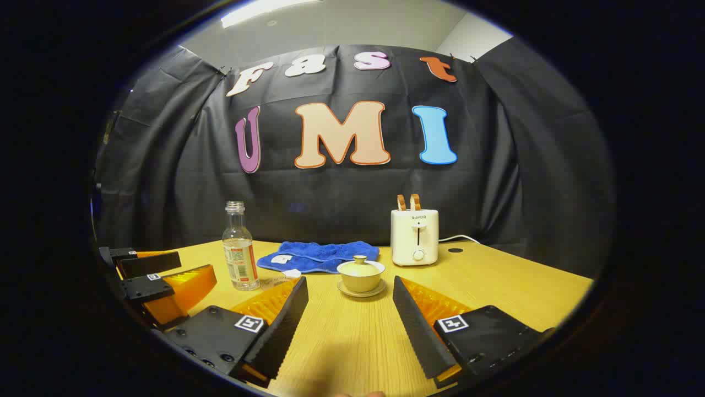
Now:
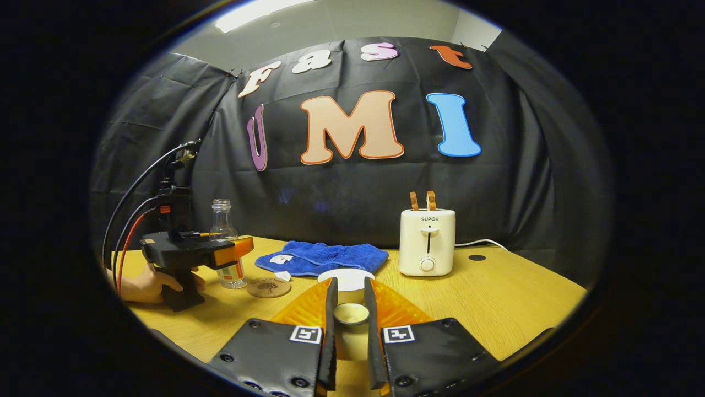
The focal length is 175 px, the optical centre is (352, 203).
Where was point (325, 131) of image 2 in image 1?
[319, 137]
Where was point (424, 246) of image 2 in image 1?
[415, 240]
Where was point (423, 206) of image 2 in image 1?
[408, 207]
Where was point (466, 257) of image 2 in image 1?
[446, 250]
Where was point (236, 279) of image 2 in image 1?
[251, 281]
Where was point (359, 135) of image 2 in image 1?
[351, 142]
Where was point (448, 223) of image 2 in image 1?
[432, 220]
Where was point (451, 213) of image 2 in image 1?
[435, 212]
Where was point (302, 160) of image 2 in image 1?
[296, 164]
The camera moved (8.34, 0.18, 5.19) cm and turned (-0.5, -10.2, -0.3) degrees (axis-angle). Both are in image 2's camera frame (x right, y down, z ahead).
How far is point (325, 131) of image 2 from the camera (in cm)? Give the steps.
In image 1: (319, 137)
Lens distortion: too large to triangulate
Depth by eye ≈ 60.9 cm
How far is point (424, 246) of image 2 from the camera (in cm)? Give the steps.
In image 1: (415, 240)
Lens distortion: too large to triangulate
Depth by eye ≈ 34.8 cm
